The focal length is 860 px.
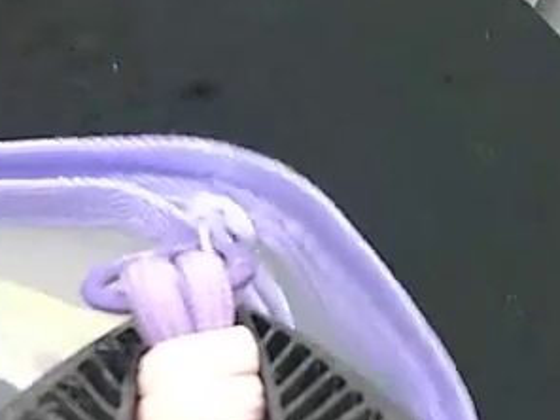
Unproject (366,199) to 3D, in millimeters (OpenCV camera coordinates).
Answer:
(34, -4, 344)

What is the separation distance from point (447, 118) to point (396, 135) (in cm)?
2.6

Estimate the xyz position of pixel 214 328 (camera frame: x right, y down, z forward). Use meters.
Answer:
(-0.009, 0.017, 0.120)

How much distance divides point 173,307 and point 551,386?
0.263m

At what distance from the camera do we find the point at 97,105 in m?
0.325

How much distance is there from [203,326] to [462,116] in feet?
0.881

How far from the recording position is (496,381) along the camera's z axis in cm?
33.9

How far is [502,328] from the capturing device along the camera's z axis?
34.4 centimetres

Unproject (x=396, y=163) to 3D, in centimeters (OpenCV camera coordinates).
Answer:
(4.8, -1.9, 35.2)

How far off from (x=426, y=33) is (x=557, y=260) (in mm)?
112

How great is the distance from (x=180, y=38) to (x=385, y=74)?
0.088 metres

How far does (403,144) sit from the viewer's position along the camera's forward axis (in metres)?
0.356

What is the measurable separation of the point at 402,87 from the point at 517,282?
9.3cm

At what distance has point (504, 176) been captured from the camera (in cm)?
36.4

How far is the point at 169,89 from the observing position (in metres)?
0.335

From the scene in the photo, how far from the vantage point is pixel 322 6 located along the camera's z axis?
0.366 m

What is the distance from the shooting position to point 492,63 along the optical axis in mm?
381

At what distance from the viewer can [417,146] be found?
357 mm
